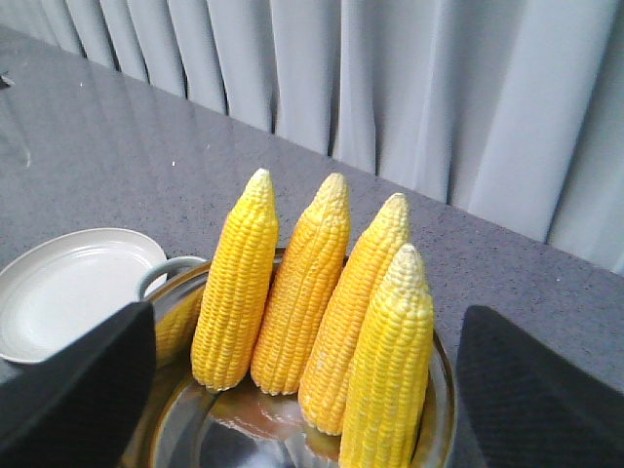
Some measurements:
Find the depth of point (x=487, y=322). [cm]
10.6 cm
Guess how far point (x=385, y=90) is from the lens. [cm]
65.9 cm
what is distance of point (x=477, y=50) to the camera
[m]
0.541 m
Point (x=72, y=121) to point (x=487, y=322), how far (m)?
0.967 m
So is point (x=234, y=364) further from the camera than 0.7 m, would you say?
no
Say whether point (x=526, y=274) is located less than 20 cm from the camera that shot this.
no
